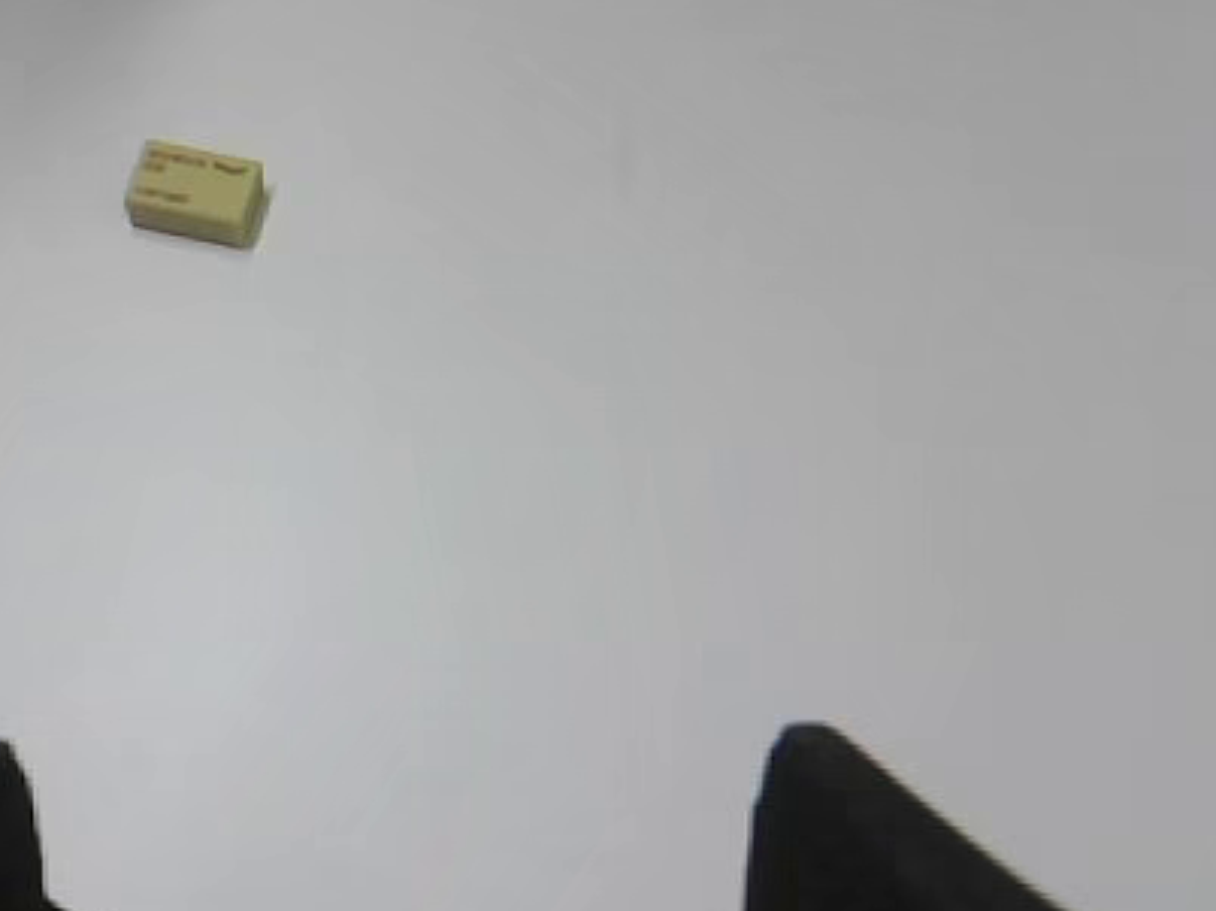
(1) Let's figure out how wide the eraser at (186, 192) is. Use a full sentence.
Solution: A gripper closing on the eraser at (186, 192) needs an opening of about 2.3cm.
(2) What length does the eraser at (186, 192) have? Use a full sentence.
Solution: The estimate for the length of the eraser at (186, 192) is 3.5cm.
(3) What depth would a depth sensor at the camera report for the eraser at (186, 192)? Use a full sentence.
Solution: The photo places the eraser at (186, 192) at a depth of 38.1cm.
